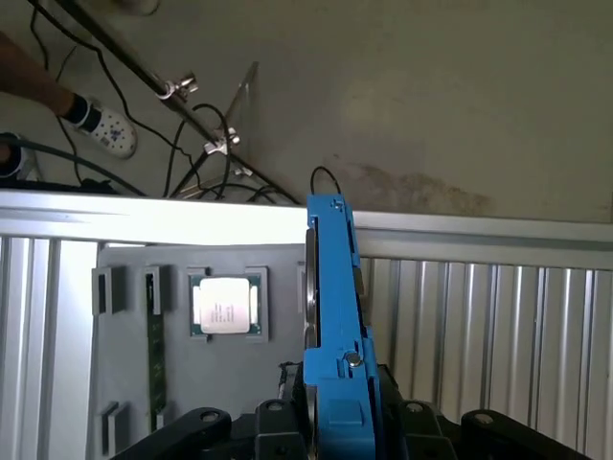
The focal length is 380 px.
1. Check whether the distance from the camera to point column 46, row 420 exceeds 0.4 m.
No.
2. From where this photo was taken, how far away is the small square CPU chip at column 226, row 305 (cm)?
28.3 cm.
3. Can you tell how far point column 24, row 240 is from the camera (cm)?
30.7 cm.
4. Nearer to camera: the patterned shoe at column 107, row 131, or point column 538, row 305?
Point column 538, row 305.
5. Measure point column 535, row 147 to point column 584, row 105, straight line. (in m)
0.203 m.
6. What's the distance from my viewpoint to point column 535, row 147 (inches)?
45.7 in.
